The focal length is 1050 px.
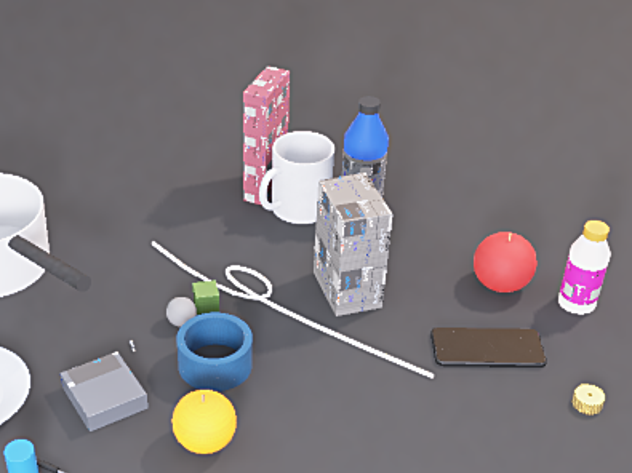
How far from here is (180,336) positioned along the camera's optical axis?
130.6 centimetres

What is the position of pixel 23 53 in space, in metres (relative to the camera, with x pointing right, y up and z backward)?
(-0.556, 0.349, -1.975)

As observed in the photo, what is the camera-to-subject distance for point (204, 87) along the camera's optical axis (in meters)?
1.897

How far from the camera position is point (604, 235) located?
1381mm

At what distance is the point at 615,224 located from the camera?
1613 mm

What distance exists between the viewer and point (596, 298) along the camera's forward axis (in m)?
1.439

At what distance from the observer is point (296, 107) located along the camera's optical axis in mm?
1850

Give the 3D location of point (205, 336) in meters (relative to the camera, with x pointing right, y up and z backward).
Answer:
(-0.143, -0.130, -1.354)

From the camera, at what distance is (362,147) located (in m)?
1.506

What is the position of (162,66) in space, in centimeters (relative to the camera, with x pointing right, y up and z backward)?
(-28.6, 31.7, -195.3)

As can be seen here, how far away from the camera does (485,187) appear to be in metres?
1.677

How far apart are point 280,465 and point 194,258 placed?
0.403m

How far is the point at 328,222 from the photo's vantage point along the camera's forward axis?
138.2 centimetres
